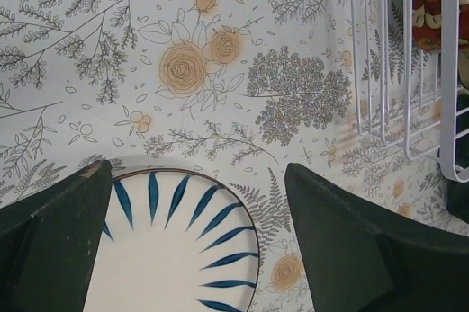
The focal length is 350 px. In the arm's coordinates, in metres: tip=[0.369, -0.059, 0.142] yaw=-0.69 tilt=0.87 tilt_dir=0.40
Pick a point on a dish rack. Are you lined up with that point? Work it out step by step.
Dish rack: at (394, 120)
Going straight down, the gripper lands at: (118, 131)
Gap right in the picture ≈ 0.319 m
Gap up in the picture ≈ -0.006 m, after correcting for the viewing angle (in raw pixels, the point is above the landing spot)
Picture right, in the arm's axes = (cos(yaw), sin(yaw)) = (cos(-0.69), sin(-0.69)) = (0.771, -0.637)
Picture up, in the arm's axes = (-sin(yaw), cos(yaw)) = (0.637, 0.771)
Move = gap right × picture right + gap up × picture up = 0.319 × (0.771, -0.637) + (-0.006) × (0.637, 0.771) = (0.242, -0.208) m
New position = tip + move = (0.369, -0.059) + (0.242, -0.208) = (0.611, -0.267) m
Distance to move = √(0.242² + (-0.208)²) = 0.319 m
Lined up (within 0.02 m)? 0.319 ≥ 0.02, so no
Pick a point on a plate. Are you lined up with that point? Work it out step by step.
Plate: at (175, 276)
Going straight down, the gripper lands at: (118, 131)
Gap right in the picture ≈ 0.043 m
Gap up in the picture ≈ -0.125 m
Picture right, in the arm's axes = (cos(yaw), sin(yaw)) = (cos(-0.69), sin(-0.69)) = (0.771, -0.637)
Picture up, in the arm's axes = (-sin(yaw), cos(yaw)) = (0.637, 0.771)
Move = gap right × picture right + gap up × picture up = 0.043 × (0.771, -0.637) + (-0.125) × (0.637, 0.771) = (-0.046, -0.124) m
New position = tip + move = (0.369, -0.059) + (-0.046, -0.124) = (0.323, -0.183) m
Distance to move = √((-0.046)² + (-0.124)²) = 0.132 m
Lined up (within 0.02 m)? 0.132 ≥ 0.02, so no
